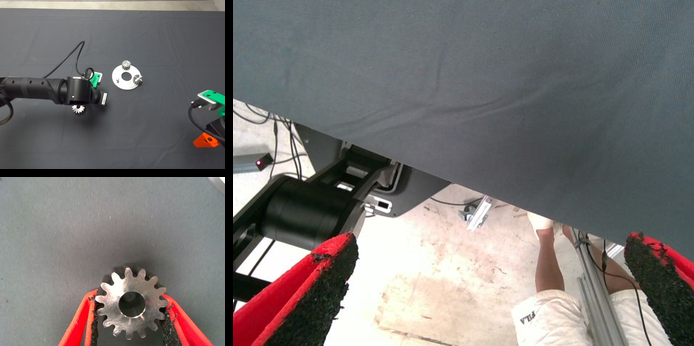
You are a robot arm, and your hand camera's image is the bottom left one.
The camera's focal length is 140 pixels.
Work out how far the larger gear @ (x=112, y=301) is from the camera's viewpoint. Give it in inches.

about 2.9 inches

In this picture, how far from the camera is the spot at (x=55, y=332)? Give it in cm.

about 10.7 centimeters

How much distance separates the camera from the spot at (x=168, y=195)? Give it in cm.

about 10.0 centimeters

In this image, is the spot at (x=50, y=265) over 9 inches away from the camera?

nope

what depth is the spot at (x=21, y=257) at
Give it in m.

about 0.102 meters

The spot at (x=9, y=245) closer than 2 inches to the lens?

nope

